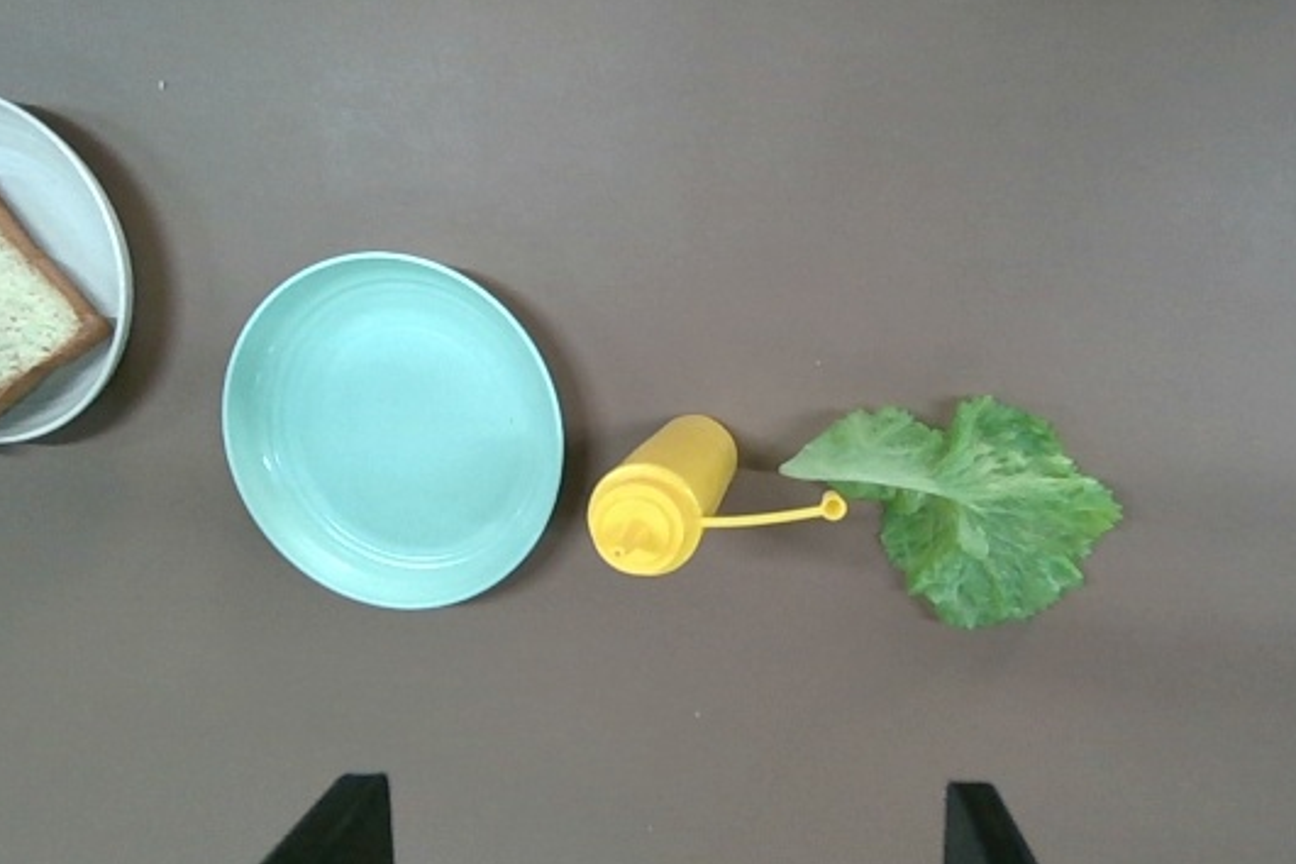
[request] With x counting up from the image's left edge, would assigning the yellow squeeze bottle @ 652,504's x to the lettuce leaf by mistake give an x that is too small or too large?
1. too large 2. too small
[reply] 2
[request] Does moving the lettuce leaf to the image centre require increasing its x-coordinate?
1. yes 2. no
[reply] 2
